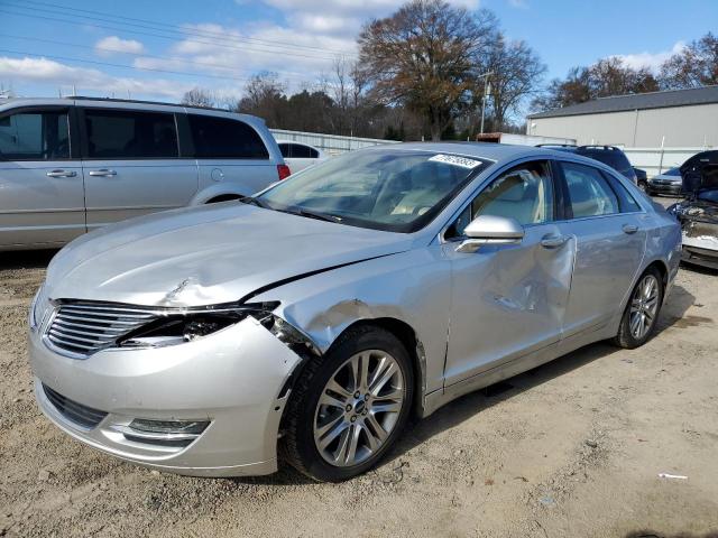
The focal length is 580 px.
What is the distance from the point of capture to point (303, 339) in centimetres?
233

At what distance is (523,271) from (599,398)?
115 centimetres

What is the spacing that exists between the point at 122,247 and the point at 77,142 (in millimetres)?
3908

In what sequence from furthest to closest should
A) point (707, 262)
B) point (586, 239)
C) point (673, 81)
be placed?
1. point (673, 81)
2. point (707, 262)
3. point (586, 239)

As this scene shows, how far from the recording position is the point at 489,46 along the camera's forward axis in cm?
5128

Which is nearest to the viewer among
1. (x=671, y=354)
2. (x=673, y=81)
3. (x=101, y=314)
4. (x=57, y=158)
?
(x=101, y=314)

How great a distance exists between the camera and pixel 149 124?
257 inches

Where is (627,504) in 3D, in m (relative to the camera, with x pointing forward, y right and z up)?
(2.70, 1.25, -1.10)

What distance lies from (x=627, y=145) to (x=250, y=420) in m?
57.5

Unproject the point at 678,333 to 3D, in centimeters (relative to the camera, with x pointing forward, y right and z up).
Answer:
(534, 294, -59)

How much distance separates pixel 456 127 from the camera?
56.9m

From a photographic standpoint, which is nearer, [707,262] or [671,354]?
[671,354]

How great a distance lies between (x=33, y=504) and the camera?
2.44 m

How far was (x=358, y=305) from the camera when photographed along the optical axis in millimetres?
2520

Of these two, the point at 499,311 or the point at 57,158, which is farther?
the point at 57,158

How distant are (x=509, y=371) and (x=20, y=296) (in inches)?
172

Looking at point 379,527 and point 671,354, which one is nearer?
point 379,527

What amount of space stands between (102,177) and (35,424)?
12.2 ft

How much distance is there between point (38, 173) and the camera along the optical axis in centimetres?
588

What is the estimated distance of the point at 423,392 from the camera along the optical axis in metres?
2.94

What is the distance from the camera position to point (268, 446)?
2.36 meters

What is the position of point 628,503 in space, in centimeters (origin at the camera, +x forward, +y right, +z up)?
(271, 126, -110)

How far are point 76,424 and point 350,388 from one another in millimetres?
1171
